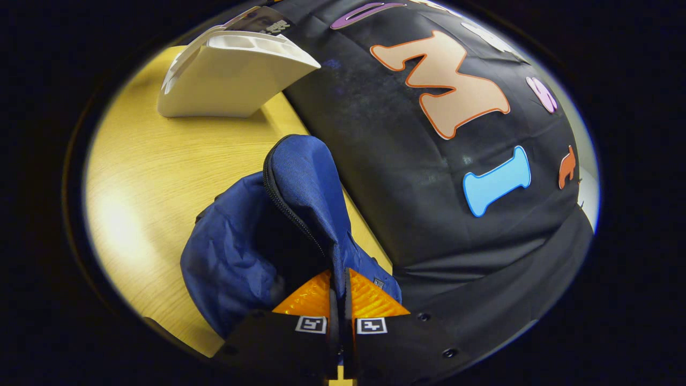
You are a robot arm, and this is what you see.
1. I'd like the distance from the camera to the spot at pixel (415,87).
34.7 cm from the camera.
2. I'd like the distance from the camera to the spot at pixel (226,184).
19.4 cm from the camera.
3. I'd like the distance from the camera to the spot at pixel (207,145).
17.9 cm from the camera.
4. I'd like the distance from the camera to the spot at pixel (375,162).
48.4 cm from the camera.
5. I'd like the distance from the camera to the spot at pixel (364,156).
48.7 cm from the camera.
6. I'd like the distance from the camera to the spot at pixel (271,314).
6.1 cm from the camera.
